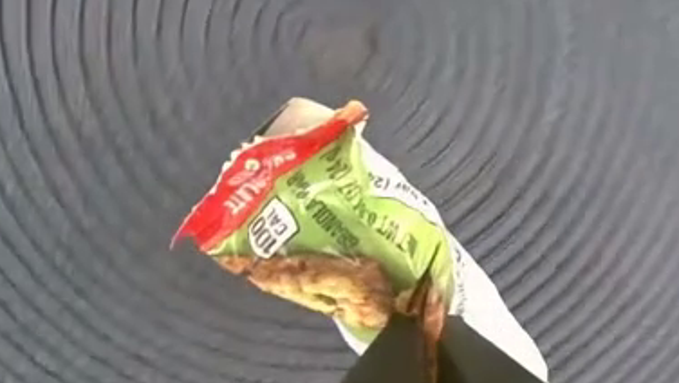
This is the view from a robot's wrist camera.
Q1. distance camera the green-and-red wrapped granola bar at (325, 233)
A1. About 9.9 cm from the camera.

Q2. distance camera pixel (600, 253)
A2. About 14.4 cm from the camera.

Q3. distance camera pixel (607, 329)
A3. About 14.6 cm from the camera.

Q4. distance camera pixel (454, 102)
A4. About 13.9 cm from the camera.

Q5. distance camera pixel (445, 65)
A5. About 13.8 cm from the camera.

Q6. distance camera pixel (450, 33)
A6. About 13.7 cm from the camera.

